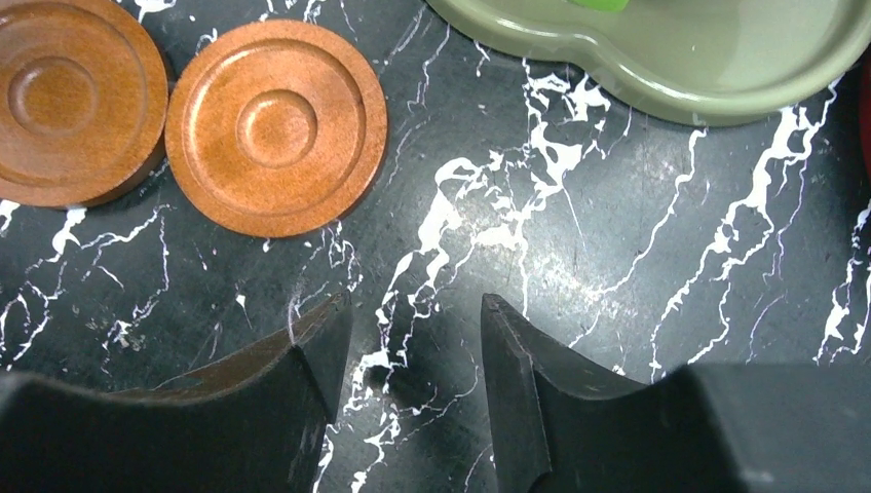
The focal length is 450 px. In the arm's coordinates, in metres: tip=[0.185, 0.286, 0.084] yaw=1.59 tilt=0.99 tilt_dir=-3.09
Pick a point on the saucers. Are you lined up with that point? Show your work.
Saucers: at (275, 123)
Where the gripper would land if lowered straight down: (426, 304)
Error right in the image ≈ -0.073 m
Error up in the image ≈ 0.089 m
Image right, in the arm's axes = (cos(yaw), sin(yaw)) = (cos(1.59), sin(1.59)) = (-0.019, 1.000)
Image up, in the arm's axes = (-sin(yaw), cos(yaw)) = (-1.000, -0.019)
Move = error right × image right + error up × image up = -0.073 × (-0.019, 1.000) + 0.089 × (-1.000, -0.019) = (-0.088, -0.075) m
New position = tip + move = (0.185, 0.286) + (-0.088, -0.075) = (0.097, 0.211) m
Distance to move = √((-0.088)² + (-0.075)²) = 0.116 m
Lined up (within 0.02 m)? 0.116 ≥ 0.02, so no
